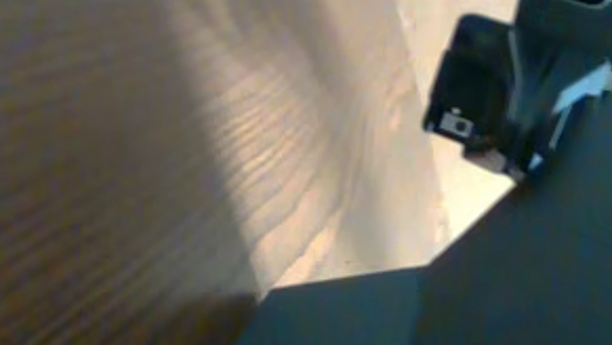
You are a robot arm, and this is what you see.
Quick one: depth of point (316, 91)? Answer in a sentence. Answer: In camera coordinates, point (316, 91) has a depth of 515 mm.
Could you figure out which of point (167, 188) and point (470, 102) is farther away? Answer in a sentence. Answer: Depth comparison of point (167, 188) and point (470, 102): the farther is point (470, 102).
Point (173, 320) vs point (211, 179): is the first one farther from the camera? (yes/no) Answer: No
